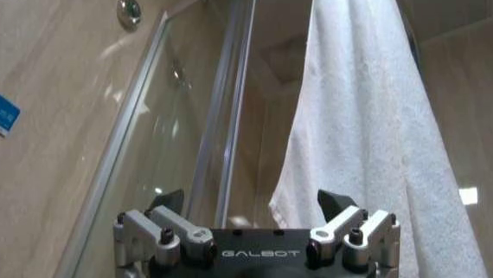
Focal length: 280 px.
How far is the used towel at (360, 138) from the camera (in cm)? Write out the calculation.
Real span: about 26.2 cm
Edge pixels: (283, 164), (433, 114)
Apparent span = sqrt((433 - 283)^2 + (164 - 114)^2) = 158 px
Distance = focal length * real span / apparent span = 280 * 26.2 / 158 = 46.4 cm
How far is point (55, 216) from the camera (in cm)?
74.3
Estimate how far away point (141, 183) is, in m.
0.925
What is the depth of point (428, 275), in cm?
36.2
